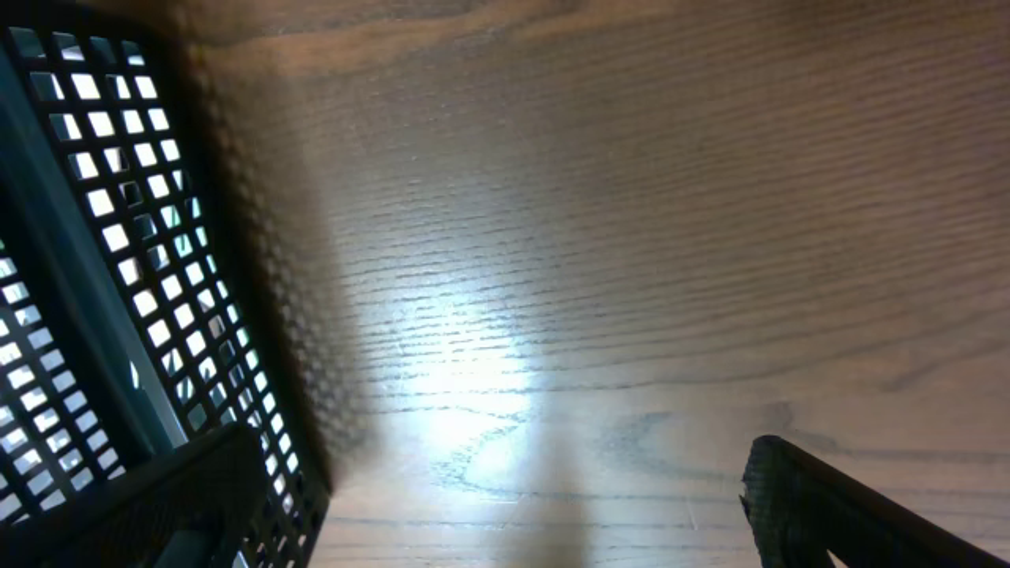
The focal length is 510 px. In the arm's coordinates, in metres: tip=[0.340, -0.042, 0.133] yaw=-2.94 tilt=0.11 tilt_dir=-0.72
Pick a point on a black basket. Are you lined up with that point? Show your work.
Black basket: at (134, 275)
Going straight down, the gripper lands at: (524, 251)
Offset right in the image ≈ -0.135 m
Offset up in the image ≈ 0.007 m (measured parallel to the ground, though from here the point appears below the landing spot)
Image right, in the arm's axes = (cos(yaw), sin(yaw)) = (cos(-2.94), sin(-2.94)) = (-0.980, -0.200)
Image up, in the arm's axes = (-sin(yaw), cos(yaw)) = (0.200, -0.980)
Move = offset right × image right + offset up × image up = -0.135 × (-0.980, -0.200) + 0.007 × (0.200, -0.980) = (0.134, 0.020) m
Goal = tip + move = (0.340, -0.042) + (0.134, 0.020) = (0.474, -0.022) m
Distance to move = √(0.134² + 0.020²) = 0.135 m
Lined up (within 0.02 m)? 0.135 ≥ 0.02, so no
